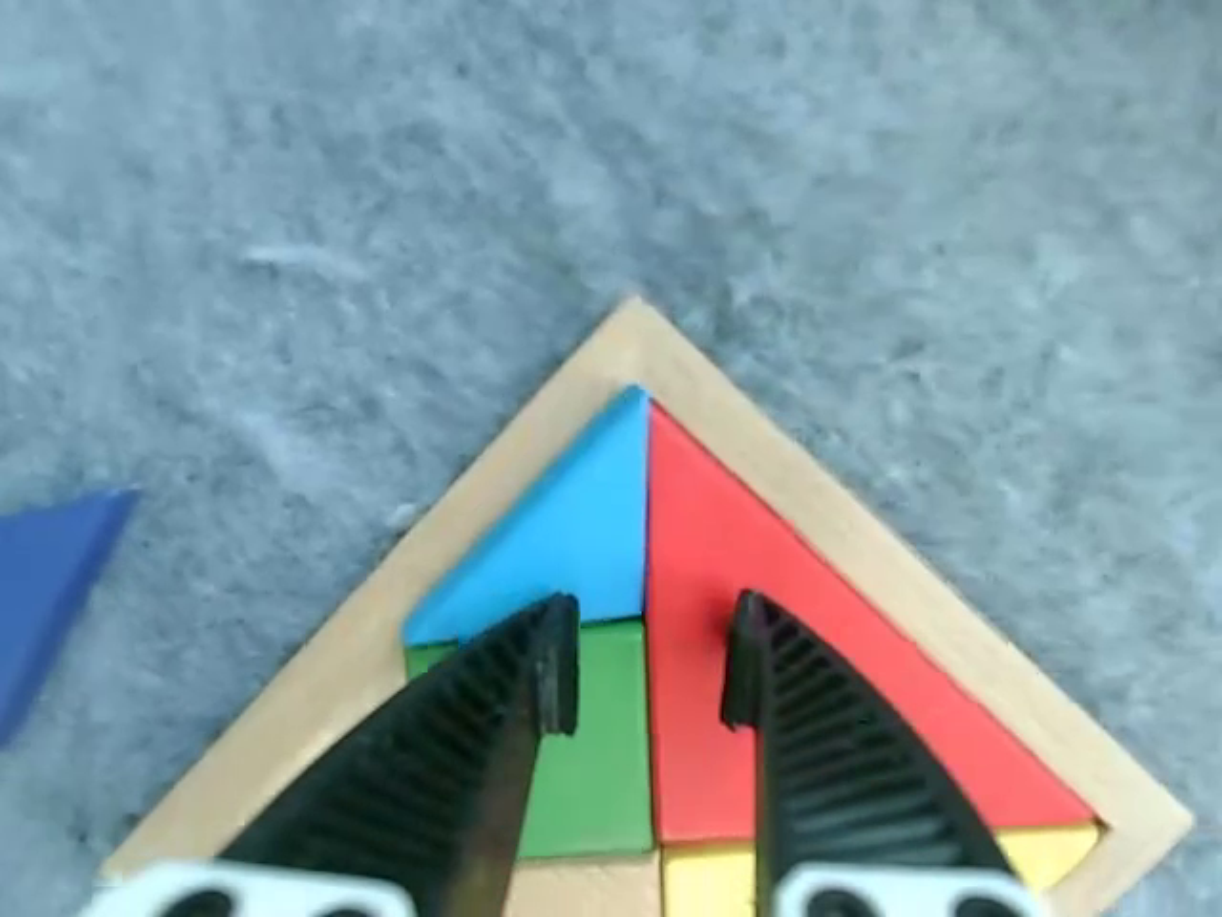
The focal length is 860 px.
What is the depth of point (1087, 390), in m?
0.13
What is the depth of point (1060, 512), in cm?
13.5
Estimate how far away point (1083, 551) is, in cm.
13.6
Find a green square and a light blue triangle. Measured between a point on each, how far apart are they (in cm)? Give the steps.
Green square: at (592, 807), depth ≈ 12.7 cm
Light blue triangle: at (569, 535), depth ≈ 12.2 cm
Offset in the image plane ≈ 4.0 cm
Depth offset = 12.7 - 12.2 = 0.5 cm
Total distance = √(offset in the image plane² + depth offset²) = √(4.0² + 0.5²) = 4.0 cm
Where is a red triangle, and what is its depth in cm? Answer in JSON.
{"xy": [718, 543], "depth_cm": 12.5}
